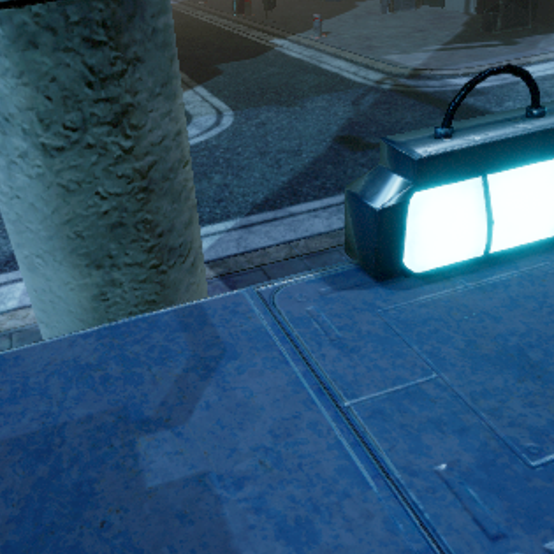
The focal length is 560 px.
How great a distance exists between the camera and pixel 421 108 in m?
9.82

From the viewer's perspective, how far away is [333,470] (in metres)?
1.26

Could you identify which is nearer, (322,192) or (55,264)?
(55,264)

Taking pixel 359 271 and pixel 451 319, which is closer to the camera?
pixel 451 319

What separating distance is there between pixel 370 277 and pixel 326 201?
5.17 m

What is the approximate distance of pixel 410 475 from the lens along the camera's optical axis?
1252 millimetres

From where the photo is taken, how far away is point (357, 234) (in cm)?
184

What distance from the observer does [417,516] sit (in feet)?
3.85

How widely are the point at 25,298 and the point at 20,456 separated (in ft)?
15.2

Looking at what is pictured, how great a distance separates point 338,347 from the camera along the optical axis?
1610 millimetres

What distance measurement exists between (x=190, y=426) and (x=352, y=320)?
0.60 m

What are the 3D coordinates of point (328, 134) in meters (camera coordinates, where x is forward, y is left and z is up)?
(9.01, -0.75, 2.25)

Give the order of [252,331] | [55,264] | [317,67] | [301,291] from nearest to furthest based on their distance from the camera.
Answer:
[252,331], [301,291], [55,264], [317,67]

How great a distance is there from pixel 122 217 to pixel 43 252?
1.13 feet

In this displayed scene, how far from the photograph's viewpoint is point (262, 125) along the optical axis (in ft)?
31.4

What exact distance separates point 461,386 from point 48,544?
3.37 feet

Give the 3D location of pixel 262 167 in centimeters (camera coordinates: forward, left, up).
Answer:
(800, 24, 155)

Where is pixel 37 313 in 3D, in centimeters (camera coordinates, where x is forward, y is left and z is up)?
(226, 101, -15)

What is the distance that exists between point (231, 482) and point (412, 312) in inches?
30.9

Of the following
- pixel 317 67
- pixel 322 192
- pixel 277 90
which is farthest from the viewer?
pixel 317 67

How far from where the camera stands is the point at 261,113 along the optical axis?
1018 cm

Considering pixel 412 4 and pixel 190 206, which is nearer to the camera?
pixel 190 206

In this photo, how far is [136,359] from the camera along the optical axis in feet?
5.20
